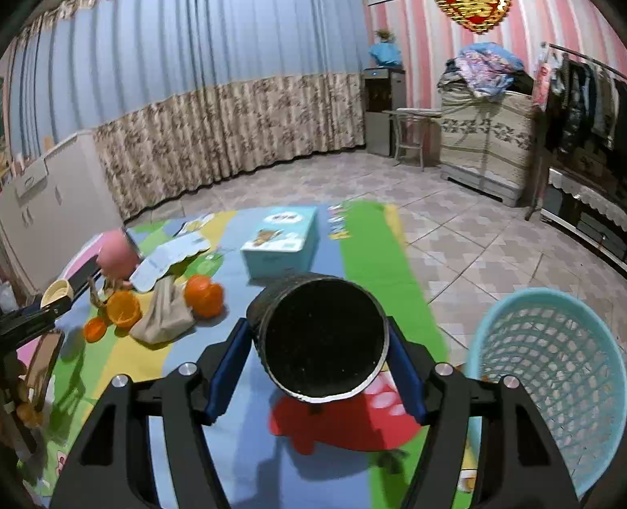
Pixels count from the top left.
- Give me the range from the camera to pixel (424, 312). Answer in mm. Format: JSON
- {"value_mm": 234}
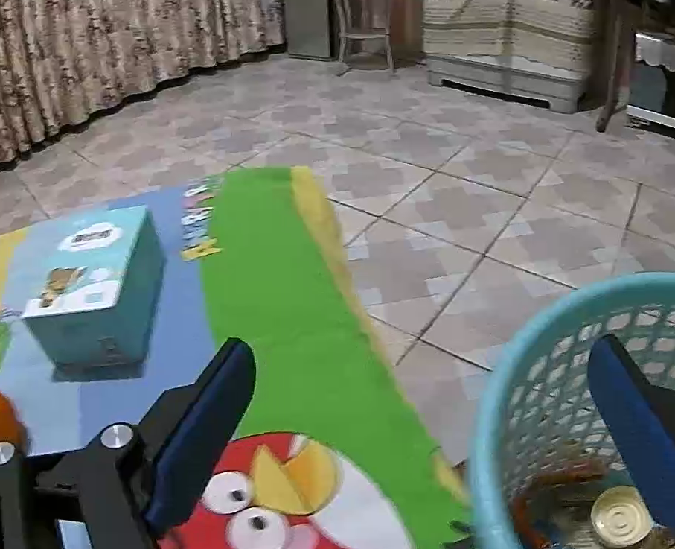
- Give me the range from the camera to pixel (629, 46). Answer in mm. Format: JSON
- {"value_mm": 1483}
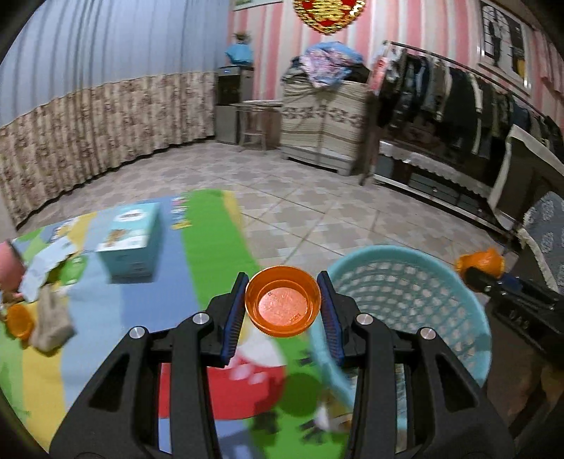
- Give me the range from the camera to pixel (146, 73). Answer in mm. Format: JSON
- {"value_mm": 1564}
